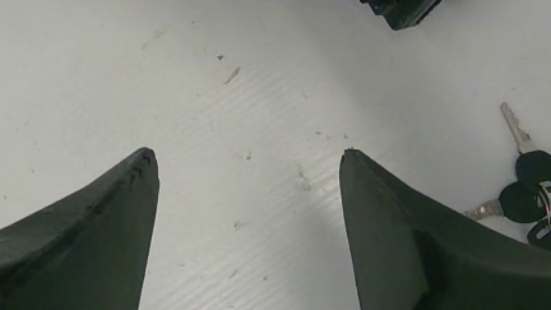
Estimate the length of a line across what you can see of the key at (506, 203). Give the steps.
Actual size ~ 1.7 cm
Endpoints: (506, 216), (508, 186)
Size in pixels = sqrt((508 - 506)**2 + (216 - 186)**2) = 30 px
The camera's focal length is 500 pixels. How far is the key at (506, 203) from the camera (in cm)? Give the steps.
Distance = focal length * actual size / size in pixels = 500 * 1.7 / 30 = 28.3 cm
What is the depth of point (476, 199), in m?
0.28
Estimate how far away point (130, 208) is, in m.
0.11
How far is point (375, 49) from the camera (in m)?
0.32
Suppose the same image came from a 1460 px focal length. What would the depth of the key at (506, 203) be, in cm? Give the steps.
Distance = focal length * actual size / size in pixels = 1460 * 1.7 / 30 = 82.7 cm
